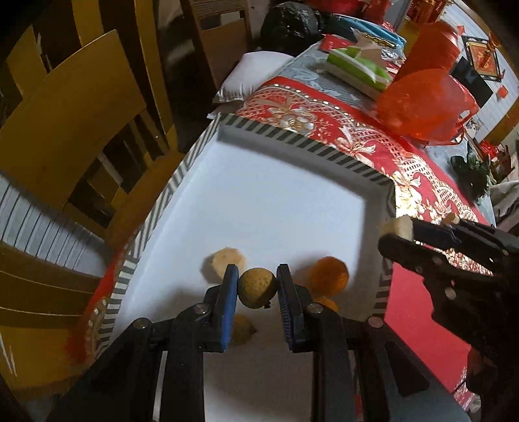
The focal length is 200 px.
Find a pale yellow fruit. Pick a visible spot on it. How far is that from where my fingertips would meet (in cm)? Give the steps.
Where the fingertips would meet: pixel (257, 270), depth: about 13.1 cm
Pale yellow fruit: pixel (256, 283), depth: about 10.7 cm
Ahead = object depth - fingertip depth = 10.7 - 13.1 = -2.4 cm
Right of the fingertips: about 0.0 cm
Down from the fingertips: about 0.2 cm
Straight-line distance = sqrt(ahead^2 + right^2 + down^2) = sqrt((-2.4)^2 + 0.0^2 + 0.2^2) = 2.4 cm
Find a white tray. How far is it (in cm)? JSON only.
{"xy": [265, 191], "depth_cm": 21.0}
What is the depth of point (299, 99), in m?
0.291
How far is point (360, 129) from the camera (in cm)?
28.1
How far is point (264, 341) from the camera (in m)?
0.153
